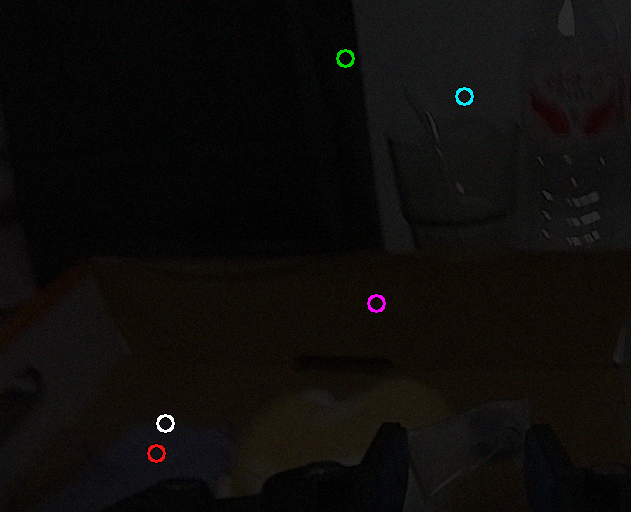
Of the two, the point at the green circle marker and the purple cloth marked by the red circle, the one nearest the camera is the purple cloth marked by the red circle.
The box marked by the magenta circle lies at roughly 35.0 cm from the camera.
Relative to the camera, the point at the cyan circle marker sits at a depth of 44.5 cm.
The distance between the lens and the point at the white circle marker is 32.7 cm.
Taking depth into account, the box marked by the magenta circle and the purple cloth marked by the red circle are 14.0 cm apart.
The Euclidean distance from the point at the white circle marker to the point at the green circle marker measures 25.2 cm.
